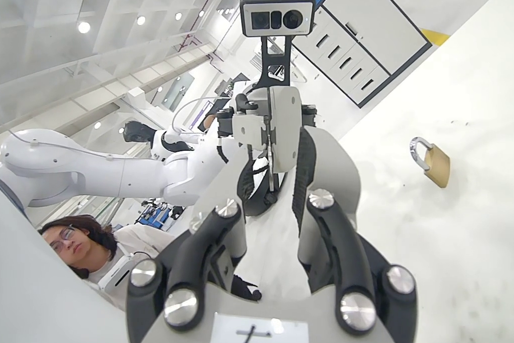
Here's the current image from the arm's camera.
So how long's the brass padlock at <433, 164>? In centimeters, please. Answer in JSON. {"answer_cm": 6.3}
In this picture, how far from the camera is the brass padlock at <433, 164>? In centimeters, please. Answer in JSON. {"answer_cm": 27.6}
